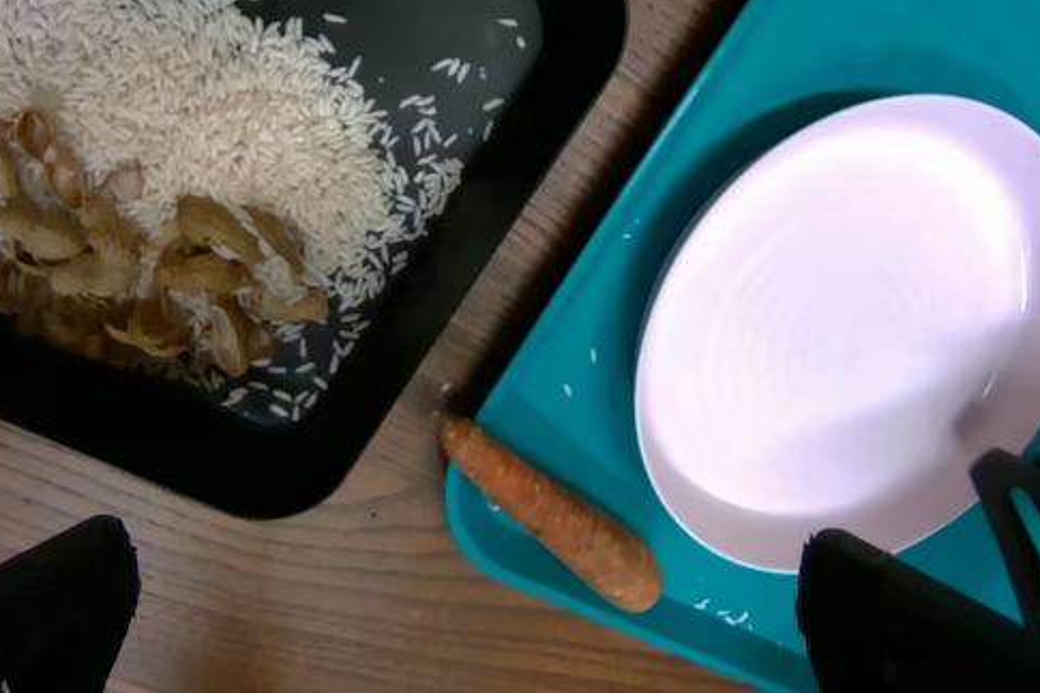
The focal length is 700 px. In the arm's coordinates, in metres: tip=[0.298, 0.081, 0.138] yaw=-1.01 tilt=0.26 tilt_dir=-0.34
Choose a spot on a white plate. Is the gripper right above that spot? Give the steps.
White plate: pixel (865, 327)
Going straight down, the gripper lands at: (377, 284)
Gap right in the image ≈ 0.185 m
Gap up in the image ≈ -0.023 m
Image right, in the arm's axes = (cos(yaw), sin(yaw)) = (cos(-1.01), sin(-1.01)) = (0.532, -0.847)
Image up, in the arm's axes = (-sin(yaw), cos(yaw)) = (0.847, 0.532)
Move = gap right × image right + gap up × image up = 0.185 × (0.532, -0.847) + (-0.023) × (0.847, 0.532) = (0.079, -0.169) m
Goal = tip + move = (0.298, 0.081) + (0.079, -0.169) = (0.377, -0.088) m
Distance to move = √(0.079² + (-0.169)²) = 0.187 m
Lined up (within 0.02 m)? 0.187 ≥ 0.02, so no
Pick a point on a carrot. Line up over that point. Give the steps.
Carrot: pixel (603, 552)
Going straight down, the gripper lands at: (377, 284)
Gap right in the image ≈ 0.076 m
Gap up in the image ≈ -0.095 m
Image right, in the arm's axes = (cos(yaw), sin(yaw)) = (cos(-1.01), sin(-1.01)) = (0.532, -0.847)
Image up, in the arm's axes = (-sin(yaw), cos(yaw)) = (0.847, 0.532)
Move = gap right × image right + gap up × image up = 0.076 × (0.532, -0.847) + (-0.095) × (0.847, 0.532) = (-0.040, -0.115) m
Goal = tip + move = (0.298, 0.081) + (-0.040, -0.115) = (0.258, -0.034) m
Distance to move = √((-0.040)² + (-0.115)²) = 0.122 m
Lined up to begin with (within 0.02 m)? 0.122 ≥ 0.02, so no
